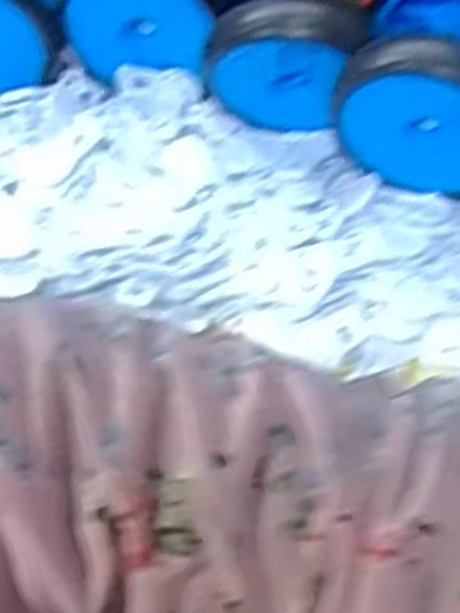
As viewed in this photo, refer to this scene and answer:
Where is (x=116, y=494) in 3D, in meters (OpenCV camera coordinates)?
(-0.024, 0.041, 0.253)

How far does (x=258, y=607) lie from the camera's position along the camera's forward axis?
0.257 metres

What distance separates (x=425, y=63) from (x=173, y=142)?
214 millimetres

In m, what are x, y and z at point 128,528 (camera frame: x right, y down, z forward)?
(-0.022, 0.049, 0.254)

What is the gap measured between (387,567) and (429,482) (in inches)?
0.83

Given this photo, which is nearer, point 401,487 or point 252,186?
point 401,487

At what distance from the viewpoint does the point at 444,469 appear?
0.852 feet

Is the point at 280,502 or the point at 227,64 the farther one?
the point at 227,64

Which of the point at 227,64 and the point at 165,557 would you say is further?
the point at 227,64

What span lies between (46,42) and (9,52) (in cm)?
3.2

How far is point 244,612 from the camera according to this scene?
25.8 cm

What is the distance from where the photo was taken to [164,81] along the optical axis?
910 millimetres

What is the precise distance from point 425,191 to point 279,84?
128mm

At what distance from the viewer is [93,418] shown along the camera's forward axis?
258mm

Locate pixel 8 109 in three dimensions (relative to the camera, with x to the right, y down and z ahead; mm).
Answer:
(-167, -149, 901)

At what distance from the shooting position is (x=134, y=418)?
26.3 centimetres

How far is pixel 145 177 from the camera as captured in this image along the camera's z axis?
0.877m

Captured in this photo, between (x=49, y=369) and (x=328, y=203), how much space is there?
582mm

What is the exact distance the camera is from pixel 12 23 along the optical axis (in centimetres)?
91.0

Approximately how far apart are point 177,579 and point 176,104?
0.684 metres

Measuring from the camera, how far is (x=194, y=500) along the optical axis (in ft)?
0.844
